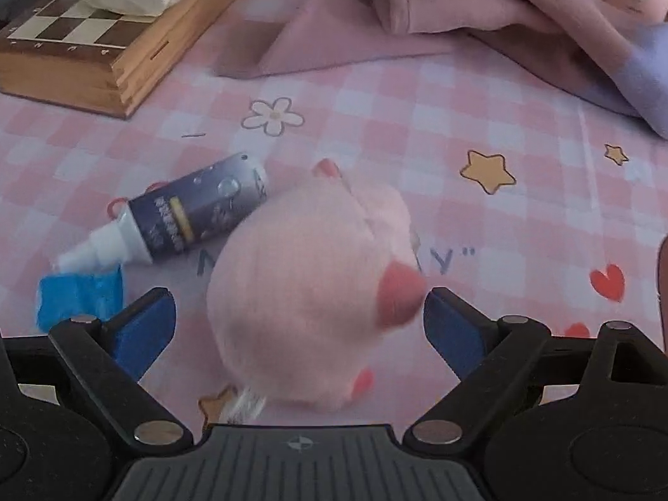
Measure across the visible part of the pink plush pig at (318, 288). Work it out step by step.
True size ~ 6.4 cm
Opposite edges: (232, 233), (386, 331)
Size in pixels = sqrt((386 - 232)**2 + (331 - 233)**2) = 183 px
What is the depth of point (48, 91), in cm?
31.9
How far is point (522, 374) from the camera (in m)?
0.069
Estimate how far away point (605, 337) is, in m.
0.075
